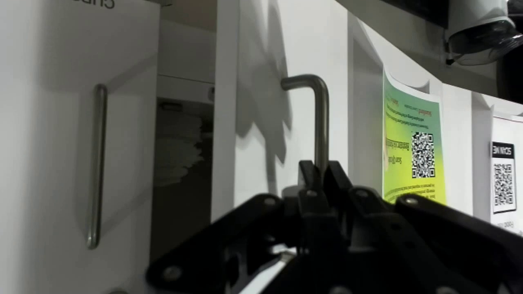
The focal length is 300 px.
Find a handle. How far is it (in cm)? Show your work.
Pixel: (100, 89)
Edges: (92, 249), (101, 84)
Size in pixels = sqrt((101 - 92)^2 + (249 - 84)^2) = 165 px
Actual size: about 11.6 cm
Distance from the camera = focal length * actual size / size in pixels = 300 * 11.6 / 165 = 21.1 cm
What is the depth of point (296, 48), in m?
0.20
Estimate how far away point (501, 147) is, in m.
0.53
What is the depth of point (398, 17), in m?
0.94
